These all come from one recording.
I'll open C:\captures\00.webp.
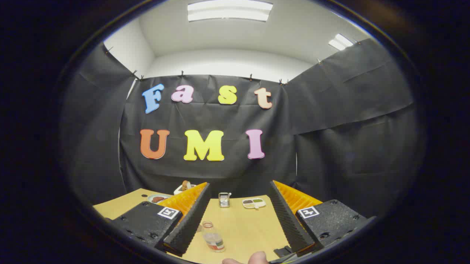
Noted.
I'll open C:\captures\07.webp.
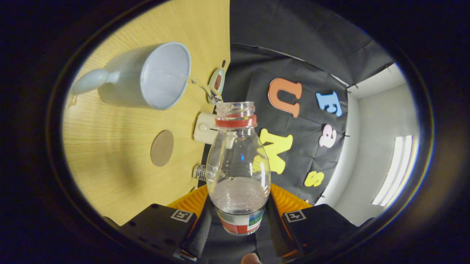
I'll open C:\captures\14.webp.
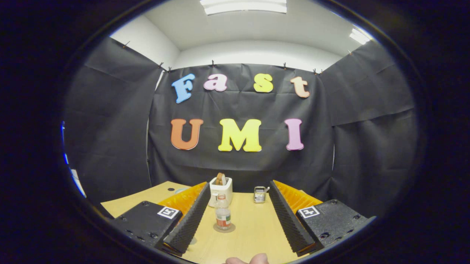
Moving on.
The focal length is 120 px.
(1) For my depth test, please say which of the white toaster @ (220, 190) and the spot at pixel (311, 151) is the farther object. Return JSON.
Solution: {"estimate": "spot at pixel (311, 151)"}
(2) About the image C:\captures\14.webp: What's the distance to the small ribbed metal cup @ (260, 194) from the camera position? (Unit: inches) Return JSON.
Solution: {"estimate_in": 24}
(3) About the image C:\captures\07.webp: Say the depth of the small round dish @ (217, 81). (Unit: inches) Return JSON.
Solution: {"estimate_in": 21}
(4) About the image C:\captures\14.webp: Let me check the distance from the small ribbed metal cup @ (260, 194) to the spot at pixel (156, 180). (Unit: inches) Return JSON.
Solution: {"estimate_in": 39}
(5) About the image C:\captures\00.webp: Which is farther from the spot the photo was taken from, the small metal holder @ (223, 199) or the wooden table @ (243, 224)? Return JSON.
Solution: {"estimate": "small metal holder"}
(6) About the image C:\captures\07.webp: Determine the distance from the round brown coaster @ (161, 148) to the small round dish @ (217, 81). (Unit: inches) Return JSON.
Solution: {"estimate_in": 17}
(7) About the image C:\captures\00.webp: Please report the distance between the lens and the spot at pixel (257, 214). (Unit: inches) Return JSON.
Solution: {"estimate_in": 21}
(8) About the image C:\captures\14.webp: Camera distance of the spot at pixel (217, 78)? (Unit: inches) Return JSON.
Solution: {"estimate_in": 47}
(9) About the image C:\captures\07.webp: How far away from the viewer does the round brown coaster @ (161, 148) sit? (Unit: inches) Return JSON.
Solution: {"estimate_in": 12}
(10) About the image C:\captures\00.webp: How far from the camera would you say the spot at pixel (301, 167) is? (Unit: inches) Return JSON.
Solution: {"estimate_in": 38}
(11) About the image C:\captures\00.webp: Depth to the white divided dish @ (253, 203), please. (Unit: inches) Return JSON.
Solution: {"estimate_in": 27}
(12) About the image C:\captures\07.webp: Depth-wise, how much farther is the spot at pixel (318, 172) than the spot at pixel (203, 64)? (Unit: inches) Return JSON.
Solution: {"estimate_in": 22}
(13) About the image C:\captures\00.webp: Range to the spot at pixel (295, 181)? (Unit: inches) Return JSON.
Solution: {"estimate_in": 39}
